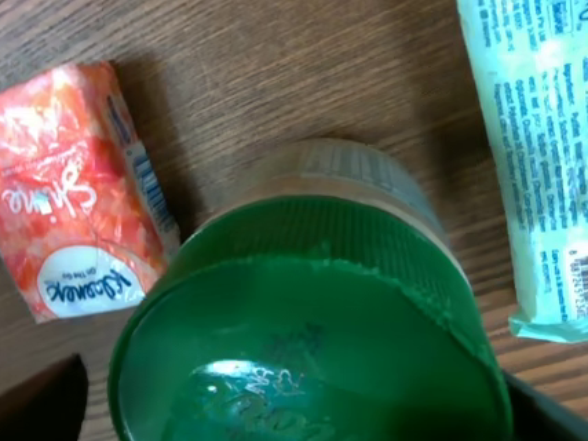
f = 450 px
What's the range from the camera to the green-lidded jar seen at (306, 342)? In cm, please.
6.6 centimetres
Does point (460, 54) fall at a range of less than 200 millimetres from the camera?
yes
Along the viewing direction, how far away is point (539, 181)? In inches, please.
4.4 inches
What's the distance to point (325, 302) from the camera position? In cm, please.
6.5 centimetres
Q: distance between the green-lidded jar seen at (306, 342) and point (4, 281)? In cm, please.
16.2 centimetres
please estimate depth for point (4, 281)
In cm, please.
17.6 centimetres
